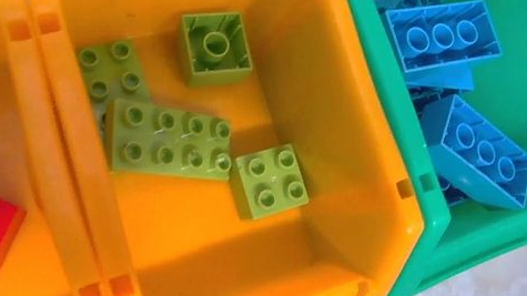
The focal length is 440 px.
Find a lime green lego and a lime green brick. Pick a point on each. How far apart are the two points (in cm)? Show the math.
Lime green lego: at (266, 179), depth ~ 21.5 cm
Lime green brick: at (151, 138), depth ~ 20.1 cm
Gap in the image plane ~ 5.8 cm
Depth gap = 21.5 - 20.1 = 1.4 cm
Total distance = sqrt(gap in the image plane**2 + depth gap**2) = sqrt(5.8**2 + 1.4**2) = 6.0 cm
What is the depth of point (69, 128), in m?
0.140
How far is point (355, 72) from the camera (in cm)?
17.4
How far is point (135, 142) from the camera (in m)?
0.192
